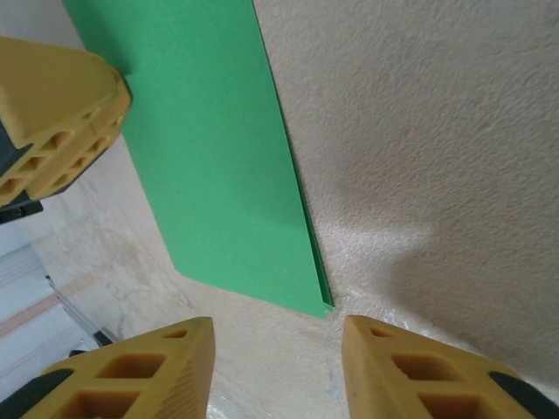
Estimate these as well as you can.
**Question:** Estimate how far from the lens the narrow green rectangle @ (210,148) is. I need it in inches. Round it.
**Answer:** Somewhere near 5 in.

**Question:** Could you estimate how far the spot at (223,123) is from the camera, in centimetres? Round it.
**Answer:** 11 cm or so.

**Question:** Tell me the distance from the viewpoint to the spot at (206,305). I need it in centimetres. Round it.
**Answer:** Depth: 19 cm.

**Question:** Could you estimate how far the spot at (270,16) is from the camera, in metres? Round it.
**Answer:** The spot at (270,16) sits about 0.08 m away.

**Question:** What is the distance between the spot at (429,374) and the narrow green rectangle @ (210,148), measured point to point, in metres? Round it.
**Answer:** I get 0.09 m.

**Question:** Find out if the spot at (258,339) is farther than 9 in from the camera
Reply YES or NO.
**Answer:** NO

